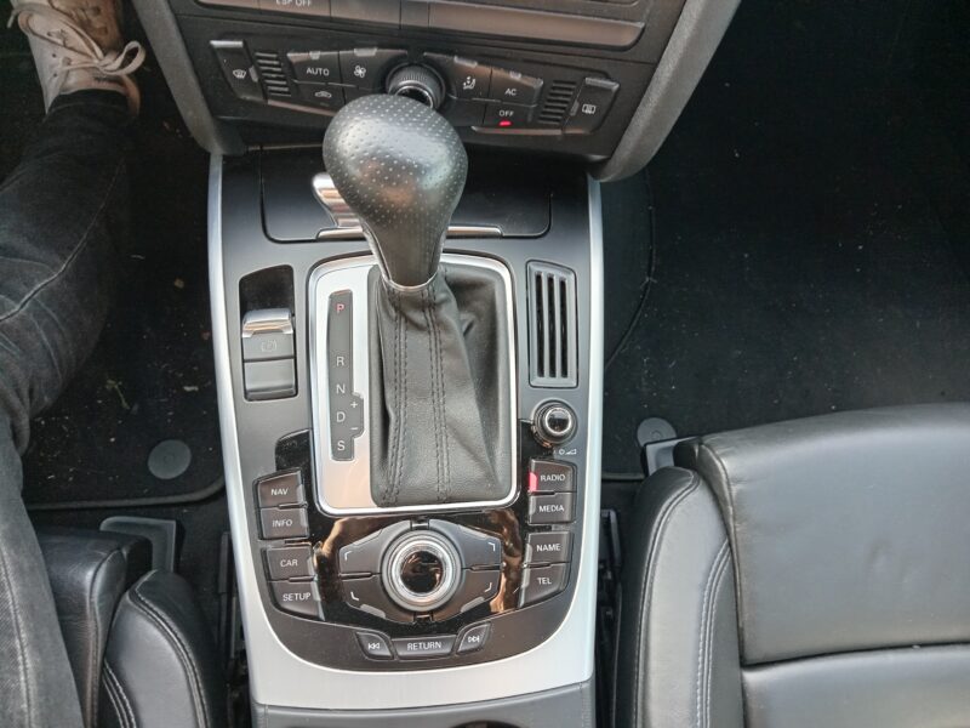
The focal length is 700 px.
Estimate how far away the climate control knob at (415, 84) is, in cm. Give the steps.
Opposite edges: (388, 77), (444, 97)
Physical span ≈ 3.2 cm
Span in the image = √((444 − 388)² + (97 − 77)²) = 59 px
Distance = focal length × physical span / span in the image = 700 × 3.2 / 59 = 38.0 cm
